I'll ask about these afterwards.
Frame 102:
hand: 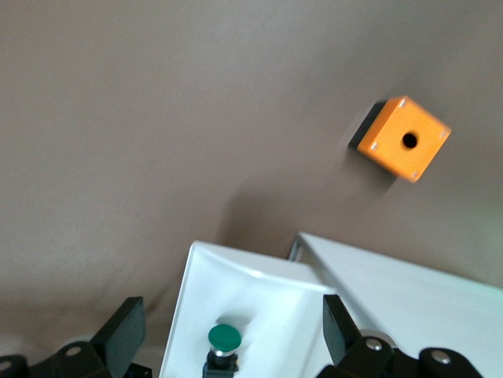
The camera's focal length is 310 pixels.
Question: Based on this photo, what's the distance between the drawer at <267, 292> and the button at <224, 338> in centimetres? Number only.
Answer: 7.0

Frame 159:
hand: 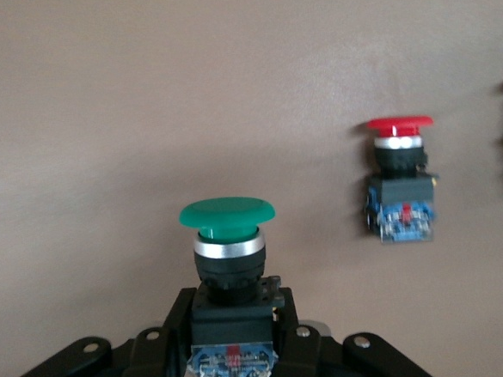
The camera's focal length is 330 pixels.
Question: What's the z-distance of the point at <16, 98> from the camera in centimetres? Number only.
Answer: 22.8

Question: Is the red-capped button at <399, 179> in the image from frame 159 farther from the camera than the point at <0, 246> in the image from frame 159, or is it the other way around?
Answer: point at <0, 246> in the image from frame 159

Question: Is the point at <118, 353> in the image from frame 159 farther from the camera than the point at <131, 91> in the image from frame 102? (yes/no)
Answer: no

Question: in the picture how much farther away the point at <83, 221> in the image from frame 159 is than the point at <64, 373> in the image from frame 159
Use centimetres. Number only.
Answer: 14.4

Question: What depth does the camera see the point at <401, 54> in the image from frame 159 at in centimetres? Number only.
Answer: 21.7

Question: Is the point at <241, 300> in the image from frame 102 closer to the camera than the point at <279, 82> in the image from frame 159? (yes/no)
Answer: no

